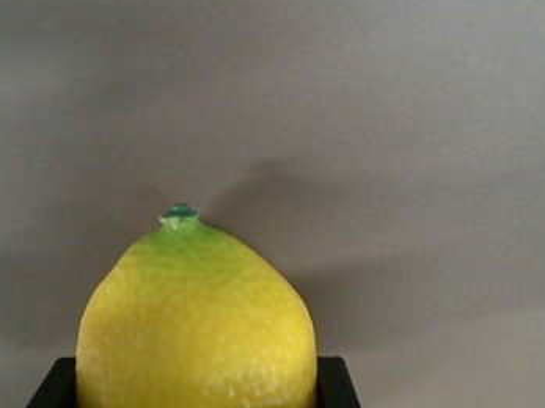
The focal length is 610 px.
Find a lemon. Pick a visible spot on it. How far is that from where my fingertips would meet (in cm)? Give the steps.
Where the fingertips would meet: pixel (201, 380), depth ≈ 16.4 cm
Lemon: pixel (197, 352), depth ≈ 12.1 cm
Ahead = object depth - fingertip depth = 12.1 - 16.4 = -4.3 cm
Right of the fingertips ≈ 0.2 cm
Down from the fingertips ≈ -2.1 cm
Distance = √(ahead² + right² + down²) = √((-4.3)² + 0.2² + (-2.1)²) = 4.8 cm
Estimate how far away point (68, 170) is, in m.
0.17
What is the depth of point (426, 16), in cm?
15.0
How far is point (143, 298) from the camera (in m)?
0.13
